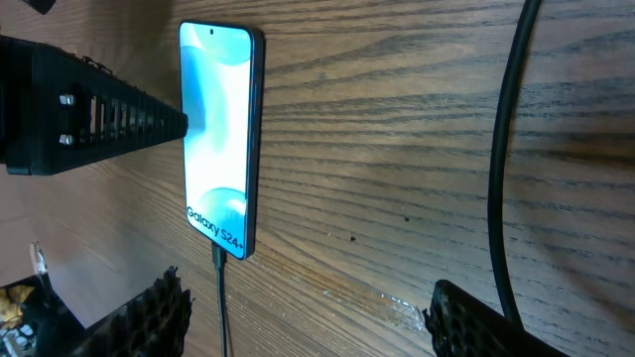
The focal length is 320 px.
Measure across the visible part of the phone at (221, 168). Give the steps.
Actual size ≈ 15.4 cm
Opposite edges: (221, 24), (221, 246)
Size in pixels = 246 - 24 = 222 px
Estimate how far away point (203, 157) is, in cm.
23.3
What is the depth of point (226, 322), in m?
0.29
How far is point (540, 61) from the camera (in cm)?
11.0
